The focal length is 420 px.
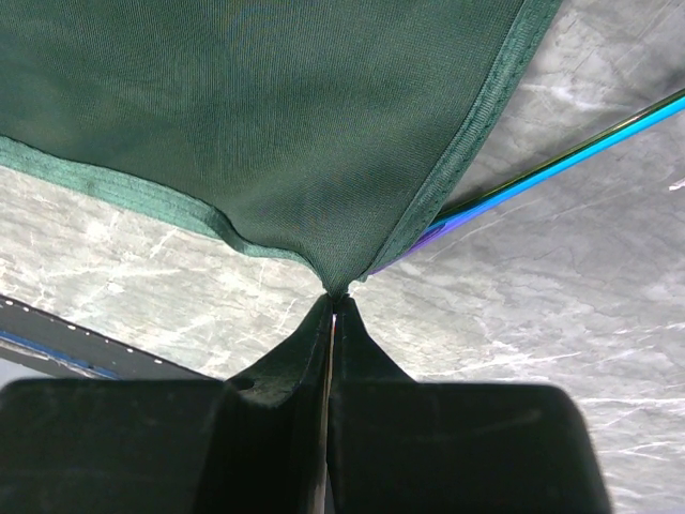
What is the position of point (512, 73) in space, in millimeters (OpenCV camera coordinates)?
(42, -48, 110)

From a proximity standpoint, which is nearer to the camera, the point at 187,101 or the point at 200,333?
the point at 187,101

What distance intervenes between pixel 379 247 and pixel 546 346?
0.330ft

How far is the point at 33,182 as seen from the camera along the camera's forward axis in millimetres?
185

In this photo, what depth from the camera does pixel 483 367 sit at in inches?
8.76

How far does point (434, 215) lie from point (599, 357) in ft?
0.389

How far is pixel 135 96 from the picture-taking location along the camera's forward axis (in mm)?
140

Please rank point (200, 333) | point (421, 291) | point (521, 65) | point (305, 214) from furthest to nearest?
point (200, 333)
point (421, 291)
point (305, 214)
point (521, 65)

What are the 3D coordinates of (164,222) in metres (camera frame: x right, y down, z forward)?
(-0.083, -0.015, 0.187)

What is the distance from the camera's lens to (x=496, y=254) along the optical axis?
16.1cm

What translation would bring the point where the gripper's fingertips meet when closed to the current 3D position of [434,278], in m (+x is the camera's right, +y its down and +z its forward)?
(0.041, -0.008, 0.030)

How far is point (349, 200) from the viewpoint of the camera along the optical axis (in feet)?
0.498

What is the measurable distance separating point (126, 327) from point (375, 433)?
286 mm

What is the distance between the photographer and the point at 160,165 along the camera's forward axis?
0.162 meters

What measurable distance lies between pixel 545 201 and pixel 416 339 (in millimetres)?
102

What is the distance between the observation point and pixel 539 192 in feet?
0.450

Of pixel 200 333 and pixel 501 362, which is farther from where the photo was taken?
pixel 200 333

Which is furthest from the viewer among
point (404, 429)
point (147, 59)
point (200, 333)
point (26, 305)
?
point (26, 305)

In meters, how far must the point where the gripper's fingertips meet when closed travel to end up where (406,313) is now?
0.061

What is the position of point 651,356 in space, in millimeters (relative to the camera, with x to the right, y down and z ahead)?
(135, 46, 187)

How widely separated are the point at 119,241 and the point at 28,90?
78mm

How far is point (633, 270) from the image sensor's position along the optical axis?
6.03 inches

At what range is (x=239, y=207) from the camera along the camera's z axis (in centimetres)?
16.8

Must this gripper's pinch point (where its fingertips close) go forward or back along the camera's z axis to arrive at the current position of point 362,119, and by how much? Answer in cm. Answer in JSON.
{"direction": "back", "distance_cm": 1.9}

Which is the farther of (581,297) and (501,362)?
(501,362)

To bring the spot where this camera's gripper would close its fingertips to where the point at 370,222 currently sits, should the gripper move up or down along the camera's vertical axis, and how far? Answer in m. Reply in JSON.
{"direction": "up", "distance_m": 0.030}
